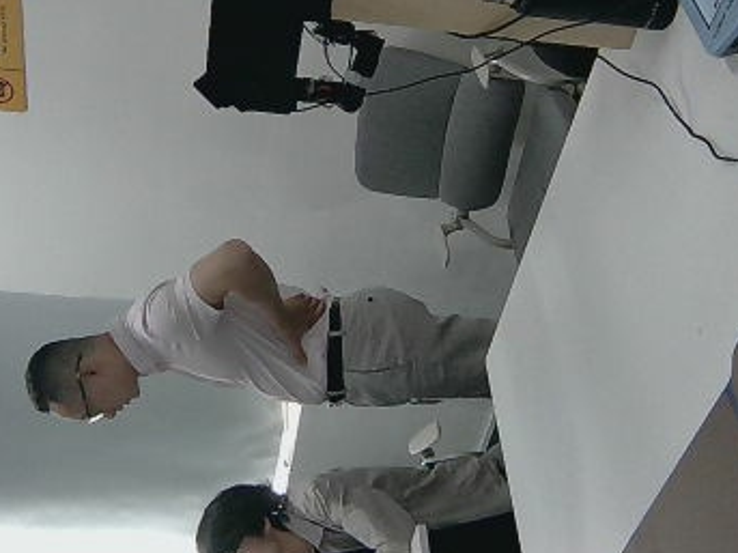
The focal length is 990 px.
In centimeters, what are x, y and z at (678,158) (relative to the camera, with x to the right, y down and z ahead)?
(35.2, -13.5, 114.3)

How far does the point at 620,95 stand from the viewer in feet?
4.28

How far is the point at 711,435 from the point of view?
2.759ft

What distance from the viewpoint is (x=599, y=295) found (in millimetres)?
1347

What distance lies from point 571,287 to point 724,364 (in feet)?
1.41

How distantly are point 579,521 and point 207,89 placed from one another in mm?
759

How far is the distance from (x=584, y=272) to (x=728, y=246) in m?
0.38

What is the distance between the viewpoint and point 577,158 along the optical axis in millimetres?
1451

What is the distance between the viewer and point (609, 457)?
4.234ft

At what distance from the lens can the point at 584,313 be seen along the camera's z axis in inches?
54.91

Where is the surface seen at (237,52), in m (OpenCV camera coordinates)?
(-0.170, -0.290, 1.264)

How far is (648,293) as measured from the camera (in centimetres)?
120.2

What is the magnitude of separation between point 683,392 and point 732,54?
364 millimetres

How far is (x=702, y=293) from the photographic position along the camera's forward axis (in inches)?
42.32

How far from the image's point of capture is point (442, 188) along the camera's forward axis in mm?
2774

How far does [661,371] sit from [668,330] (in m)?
0.05

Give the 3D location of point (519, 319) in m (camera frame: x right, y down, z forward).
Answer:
(0.247, 0.069, 1.666)
